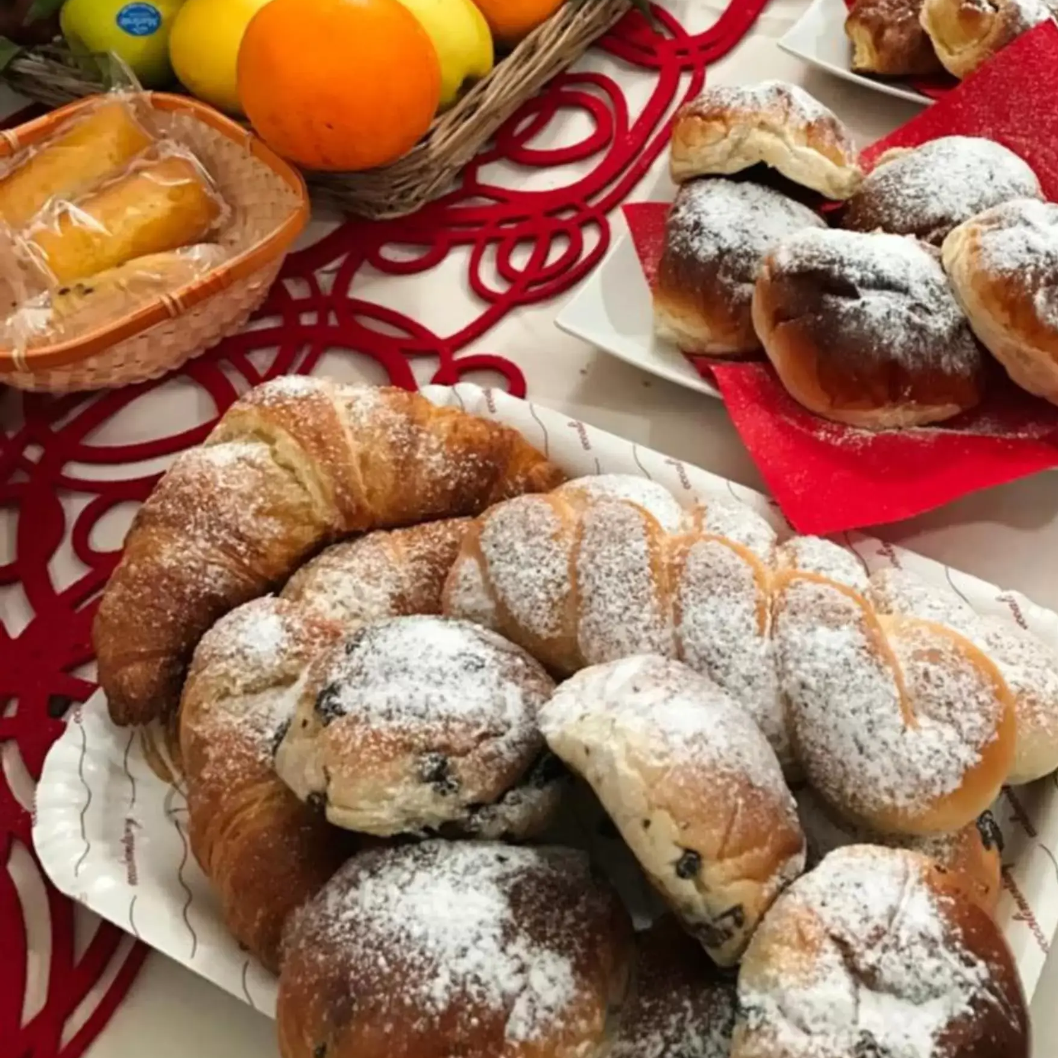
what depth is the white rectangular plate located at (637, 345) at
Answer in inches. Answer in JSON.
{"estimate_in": 30.2}

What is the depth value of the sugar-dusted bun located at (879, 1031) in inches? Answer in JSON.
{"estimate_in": 21.1}

